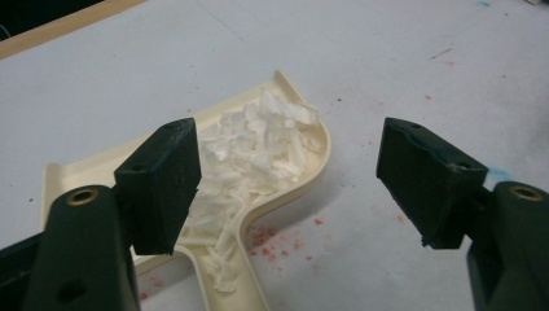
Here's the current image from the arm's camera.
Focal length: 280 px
Please tell me the depth of the cream dustpan at (317,170) as seen from the camera.
A) 15.6cm
B) 7.2cm
C) 3.3cm
A
Compute the depth of the point at (171,281) in camera coordinates.
A) 25.8cm
B) 15.2cm
B
Does the point at (238,82) or the point at (271,165) sit farther from the camera?
A) the point at (271,165)
B) the point at (238,82)
B
How far away does the point at (326,192) sit from the point where this was shot?
A) 17.1cm
B) 10.5cm
A
Let me know the depth of the point at (34,77).
A) 93.0cm
B) 50.4cm
C) 27.3cm
C
camera to the point at (143,130) distance pls
A) 21.7cm
B) 87.2cm
C) 174.6cm
D) 43.5cm
A
How far are the point at (370,108) and the cream dustpan at (317,170) from each other?
A) 11.7cm
B) 7.9cm
B
